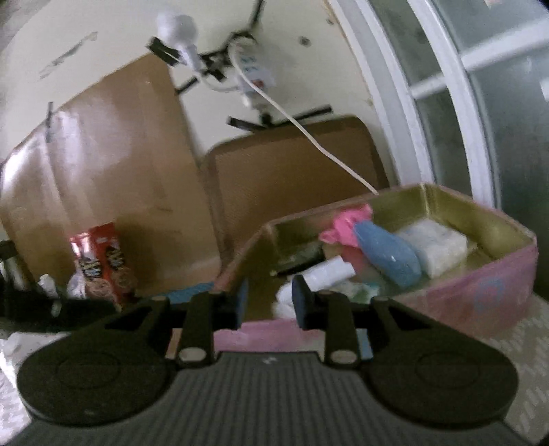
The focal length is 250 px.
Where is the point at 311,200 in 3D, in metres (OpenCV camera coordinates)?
(0.085, -0.040, 0.488)

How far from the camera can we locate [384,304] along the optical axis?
8.0 centimetres

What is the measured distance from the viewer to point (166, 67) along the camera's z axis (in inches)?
18.25

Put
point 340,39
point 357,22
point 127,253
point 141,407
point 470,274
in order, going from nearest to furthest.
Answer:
point 141,407
point 470,274
point 357,22
point 340,39
point 127,253

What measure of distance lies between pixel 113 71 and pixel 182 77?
199 mm

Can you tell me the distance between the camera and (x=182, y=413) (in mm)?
38

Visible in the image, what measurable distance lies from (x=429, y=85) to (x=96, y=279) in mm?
739

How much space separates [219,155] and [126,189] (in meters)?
0.23

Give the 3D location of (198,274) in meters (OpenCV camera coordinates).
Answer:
(-0.152, 0.116, 0.543)

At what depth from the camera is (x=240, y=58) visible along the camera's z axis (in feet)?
1.37

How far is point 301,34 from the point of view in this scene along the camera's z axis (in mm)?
458

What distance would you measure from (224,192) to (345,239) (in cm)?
25.5

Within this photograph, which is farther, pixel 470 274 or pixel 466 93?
pixel 466 93

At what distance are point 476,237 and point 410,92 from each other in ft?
1.06

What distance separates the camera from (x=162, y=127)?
487mm

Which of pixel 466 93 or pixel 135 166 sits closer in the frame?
pixel 466 93

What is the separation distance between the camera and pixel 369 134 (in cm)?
47.7

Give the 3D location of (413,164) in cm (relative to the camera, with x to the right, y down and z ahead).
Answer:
(31.0, -12.2, 47.4)

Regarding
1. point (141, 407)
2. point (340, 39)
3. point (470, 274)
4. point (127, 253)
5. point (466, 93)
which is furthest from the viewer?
point (127, 253)

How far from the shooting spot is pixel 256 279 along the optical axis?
33.8 cm

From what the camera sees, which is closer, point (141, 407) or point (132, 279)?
point (141, 407)

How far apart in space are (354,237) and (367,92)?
350 millimetres

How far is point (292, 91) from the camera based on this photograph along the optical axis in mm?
487
